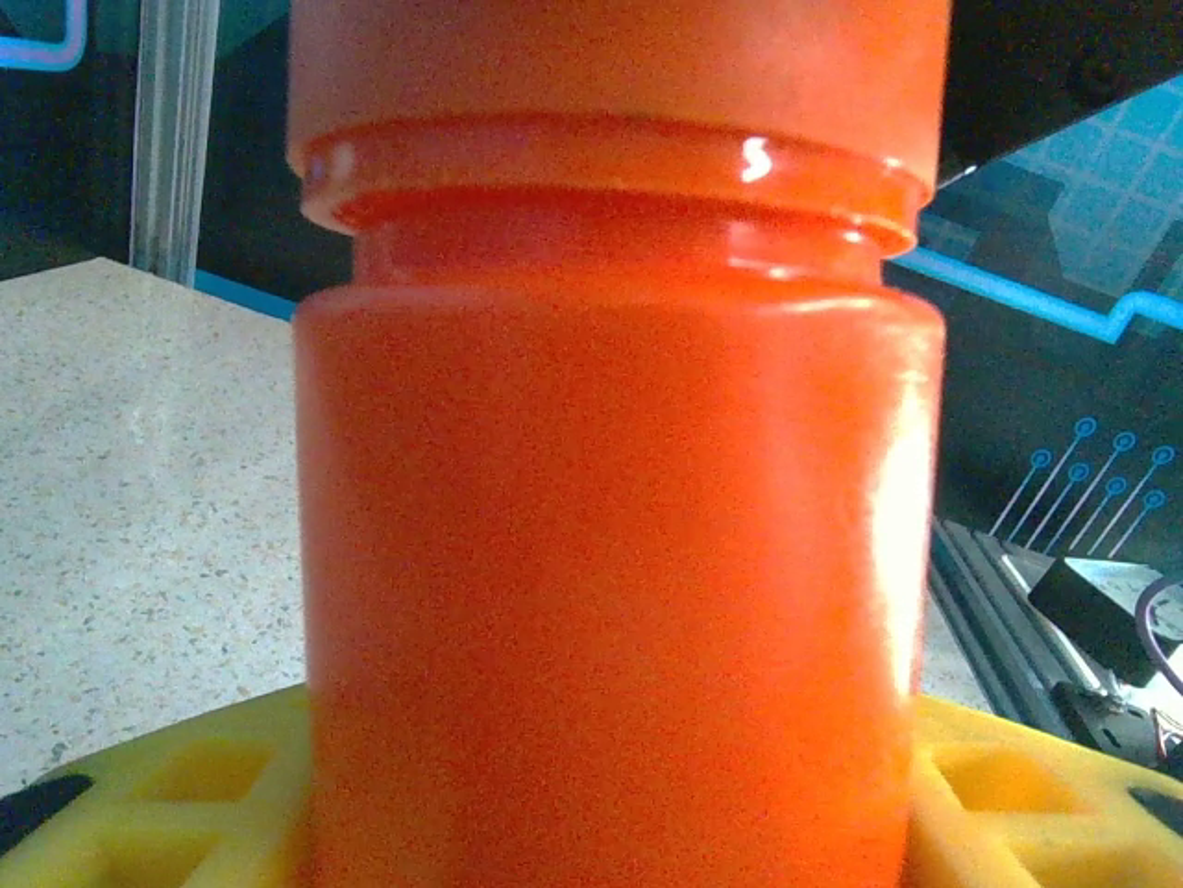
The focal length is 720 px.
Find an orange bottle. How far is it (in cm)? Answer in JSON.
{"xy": [618, 387], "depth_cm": 4.7}
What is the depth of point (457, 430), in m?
0.048
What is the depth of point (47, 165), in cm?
50.4
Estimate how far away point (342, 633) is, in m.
0.055
